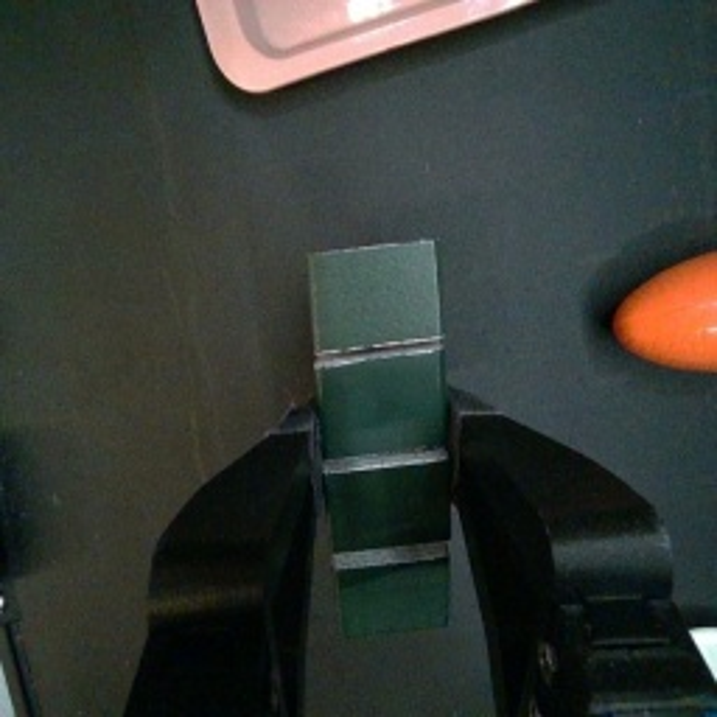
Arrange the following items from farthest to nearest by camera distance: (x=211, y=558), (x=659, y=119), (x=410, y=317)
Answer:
(x=659, y=119)
(x=410, y=317)
(x=211, y=558)

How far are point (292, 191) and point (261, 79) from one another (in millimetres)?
35

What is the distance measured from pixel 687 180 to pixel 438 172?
0.105 meters

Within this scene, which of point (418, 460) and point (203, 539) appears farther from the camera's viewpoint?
point (418, 460)

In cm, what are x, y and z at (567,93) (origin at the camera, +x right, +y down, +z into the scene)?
(8.7, -8.3, 18.3)

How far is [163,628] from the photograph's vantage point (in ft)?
0.231

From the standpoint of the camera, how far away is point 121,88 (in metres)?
0.186

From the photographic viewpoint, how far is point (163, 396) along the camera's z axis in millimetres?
196

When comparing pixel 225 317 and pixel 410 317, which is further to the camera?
pixel 225 317

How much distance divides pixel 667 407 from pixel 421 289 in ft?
0.454

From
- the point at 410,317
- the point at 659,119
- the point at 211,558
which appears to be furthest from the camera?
the point at 659,119

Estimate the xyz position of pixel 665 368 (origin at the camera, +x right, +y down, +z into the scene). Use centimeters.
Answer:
(13.2, 0.4, 18.9)

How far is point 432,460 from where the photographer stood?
0.128 metres

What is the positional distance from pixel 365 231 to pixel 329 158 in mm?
28

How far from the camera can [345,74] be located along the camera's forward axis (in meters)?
0.185

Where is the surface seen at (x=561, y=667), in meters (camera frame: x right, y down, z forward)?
(0.033, 0.038, 0.072)

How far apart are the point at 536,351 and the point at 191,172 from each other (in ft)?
0.525

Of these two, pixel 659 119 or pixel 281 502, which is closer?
pixel 281 502

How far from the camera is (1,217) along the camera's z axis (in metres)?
0.190

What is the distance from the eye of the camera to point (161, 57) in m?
0.185

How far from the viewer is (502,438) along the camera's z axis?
0.103 metres

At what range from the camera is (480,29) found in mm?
182

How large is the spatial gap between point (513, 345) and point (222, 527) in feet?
0.485
